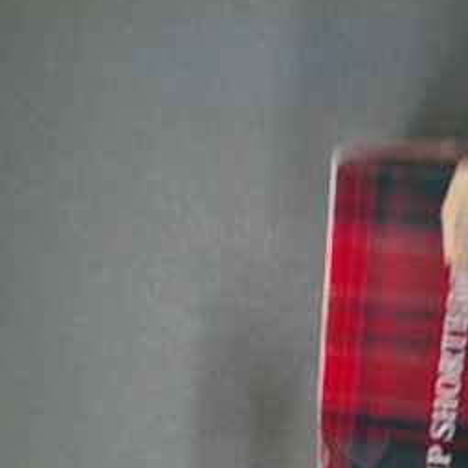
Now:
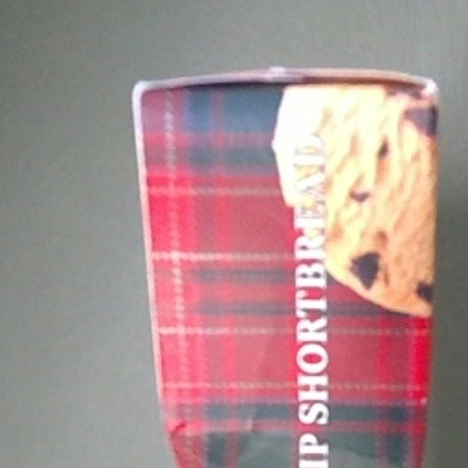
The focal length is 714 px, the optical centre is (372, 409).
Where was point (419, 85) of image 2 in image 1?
moved
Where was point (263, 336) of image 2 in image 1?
moved
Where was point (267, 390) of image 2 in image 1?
moved
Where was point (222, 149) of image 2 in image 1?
moved
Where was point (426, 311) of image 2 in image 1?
moved
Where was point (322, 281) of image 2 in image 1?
moved
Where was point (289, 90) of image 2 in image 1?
moved
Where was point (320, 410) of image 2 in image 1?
moved
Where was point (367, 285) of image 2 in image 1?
moved
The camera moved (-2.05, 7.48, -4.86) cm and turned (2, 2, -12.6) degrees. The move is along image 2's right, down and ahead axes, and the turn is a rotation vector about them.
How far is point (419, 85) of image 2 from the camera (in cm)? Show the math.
Same point in image 1: it moved, so can't triangulate
Depth by eye: about 9.1 cm
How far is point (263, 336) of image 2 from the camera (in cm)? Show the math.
Same point in image 1: it moved, so can't triangulate
Depth by eye: about 9.5 cm
